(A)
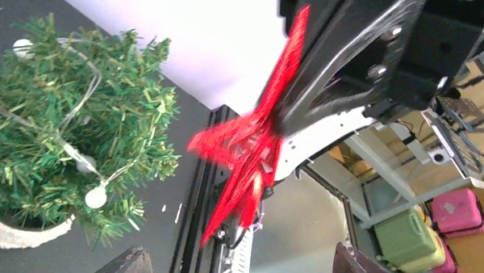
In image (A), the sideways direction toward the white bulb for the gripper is left.
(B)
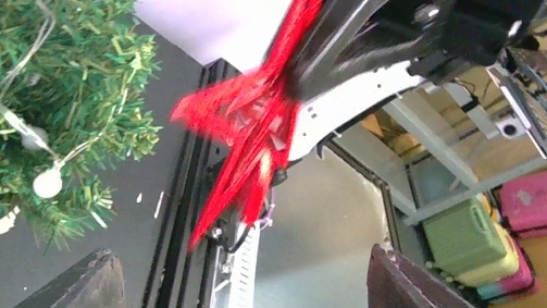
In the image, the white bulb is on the left.
